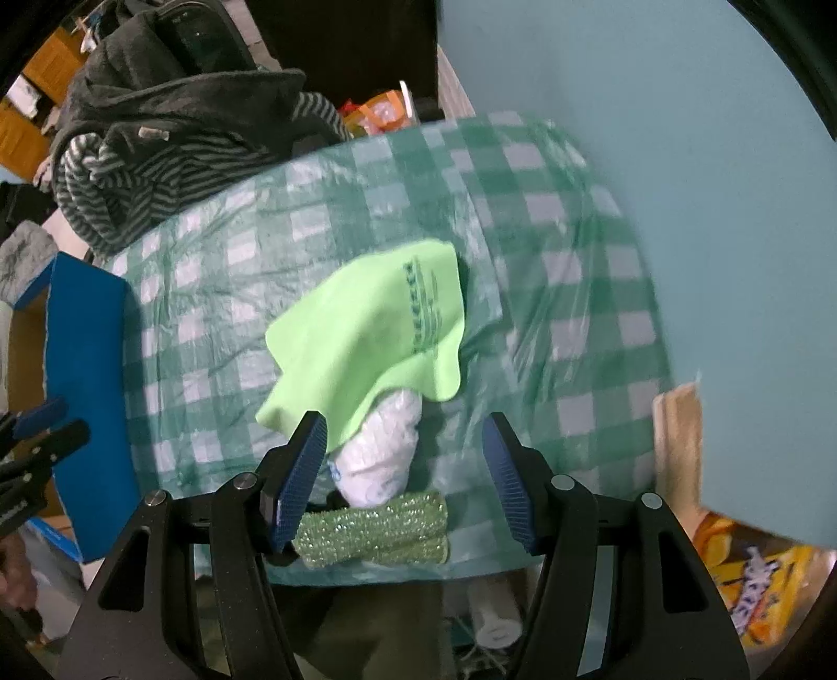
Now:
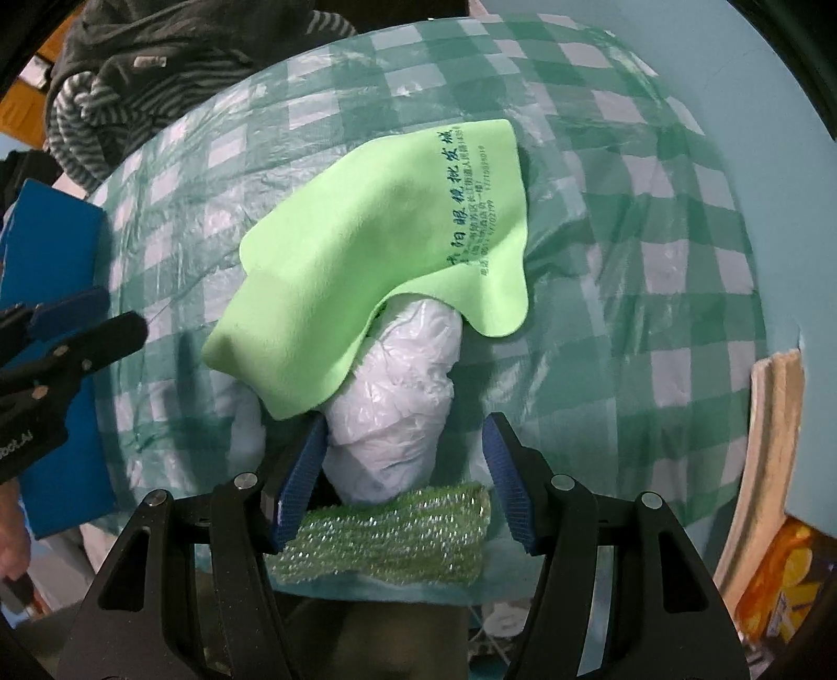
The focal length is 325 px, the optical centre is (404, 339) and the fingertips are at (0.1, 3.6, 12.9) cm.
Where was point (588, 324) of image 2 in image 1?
[506, 385]
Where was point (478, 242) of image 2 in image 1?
[431, 337]
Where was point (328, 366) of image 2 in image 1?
[343, 424]
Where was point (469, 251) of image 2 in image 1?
[425, 343]
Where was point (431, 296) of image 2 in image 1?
[405, 386]
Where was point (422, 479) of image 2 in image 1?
[402, 490]
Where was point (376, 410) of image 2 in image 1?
[379, 449]
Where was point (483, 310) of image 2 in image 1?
[434, 383]
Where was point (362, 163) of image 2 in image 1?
[352, 284]
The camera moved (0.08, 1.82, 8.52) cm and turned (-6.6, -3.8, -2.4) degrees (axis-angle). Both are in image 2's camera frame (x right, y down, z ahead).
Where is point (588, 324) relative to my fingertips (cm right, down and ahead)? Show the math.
Same point in image 1: (506, 385)
Lens distortion: too large to triangulate
Estimated depth ≈ 13.5 cm
Right of the camera ≈ 8.6 cm
Down from the camera ≈ -0.7 cm
Offset = (right, down, depth) − fingertips = (8.6, -0.7, 13.5) − (0.1, 3.6, 12.9) = (8.5, -4.3, 0.6) cm
If I closed now, would that point be between the fingertips? no
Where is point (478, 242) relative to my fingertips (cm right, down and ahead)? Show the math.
Same point in image 1: (431, 337)
Lens distortion: too large to triangulate
Estimated depth ≈ 13.9 cm
Right of the camera ≈ 3.3 cm
Down from the camera ≈ -4.4 cm
Offset = (right, down, depth) − fingertips = (3.3, -4.4, 13.9) − (0.1, 3.6, 12.9) = (3.2, -8.0, 1.0) cm
If I closed now, would that point be between the fingertips? no
